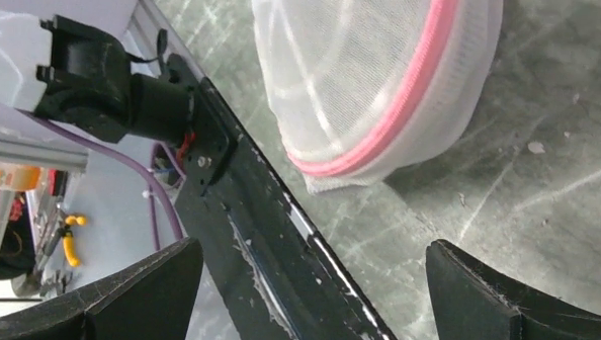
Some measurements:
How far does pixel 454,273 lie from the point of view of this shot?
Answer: 4.4 inches
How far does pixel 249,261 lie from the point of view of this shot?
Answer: 14.4 inches
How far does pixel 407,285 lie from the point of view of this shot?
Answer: 10.0 inches
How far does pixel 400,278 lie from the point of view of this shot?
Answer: 10.2 inches
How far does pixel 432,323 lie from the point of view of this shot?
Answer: 9.4 inches
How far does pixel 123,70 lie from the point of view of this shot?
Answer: 16.1 inches
